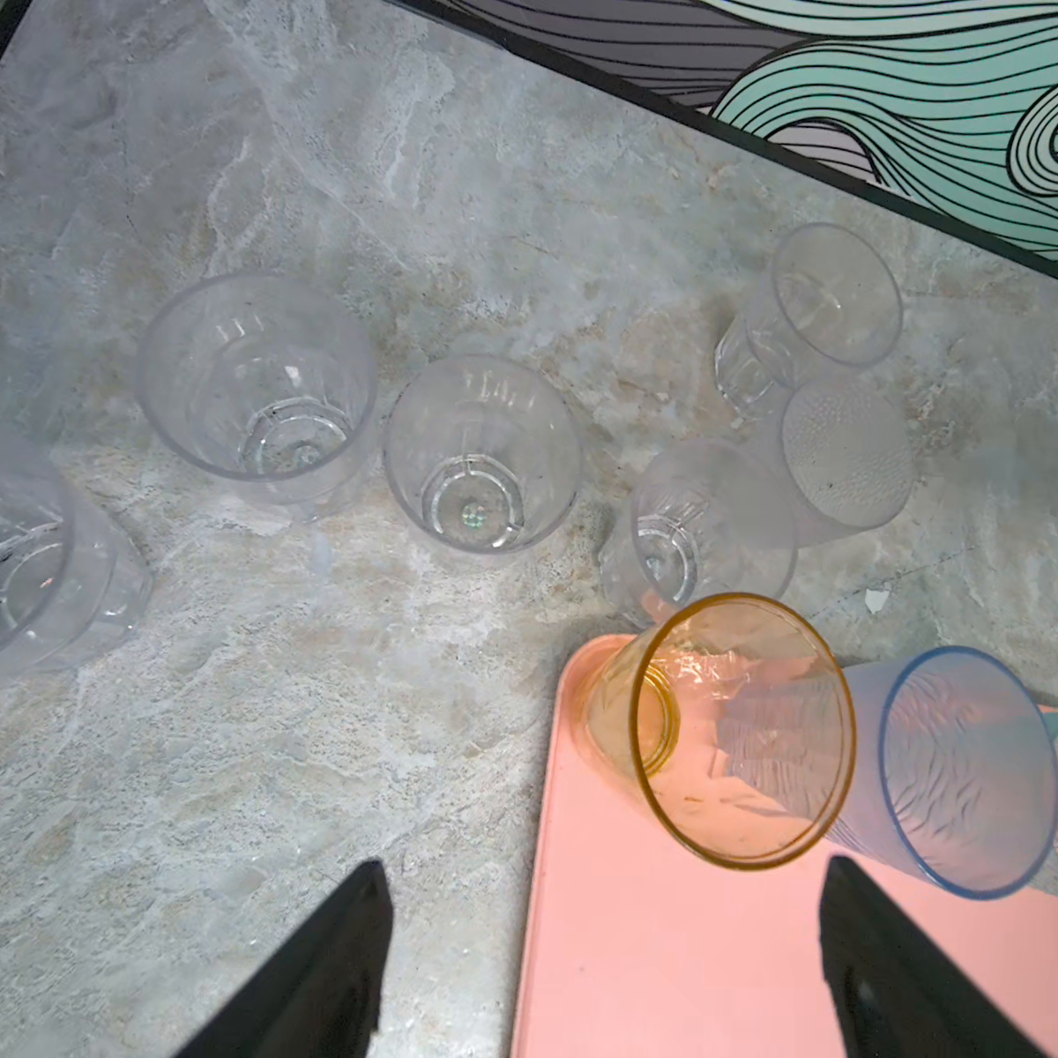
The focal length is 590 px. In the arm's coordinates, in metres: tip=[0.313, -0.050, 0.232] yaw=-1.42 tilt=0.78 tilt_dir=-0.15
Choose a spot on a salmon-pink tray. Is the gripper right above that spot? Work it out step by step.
Salmon-pink tray: pixel (674, 964)
Going straight down, the gripper lands at: (486, 766)
Gap right in the image ≈ 0.101 m
Gap up in the image ≈ -0.093 m
Image right, in the arm's axes = (cos(yaw), sin(yaw)) = (cos(-1.42), sin(-1.42)) = (0.150, -0.989)
Image up, in the arm's axes = (-sin(yaw), cos(yaw)) = (0.989, 0.150)
Move = gap right × image right + gap up × image up = 0.101 × (0.150, -0.989) + (-0.093) × (0.989, 0.150) = (-0.077, -0.114) m
Target = tip + move = (0.313, -0.050) + (-0.077, -0.114) = (0.236, -0.164) m
Distance to move = √((-0.077)² + (-0.114)²) = 0.138 m
Lined up (within 0.02 m)? 0.138 ≥ 0.02, so no
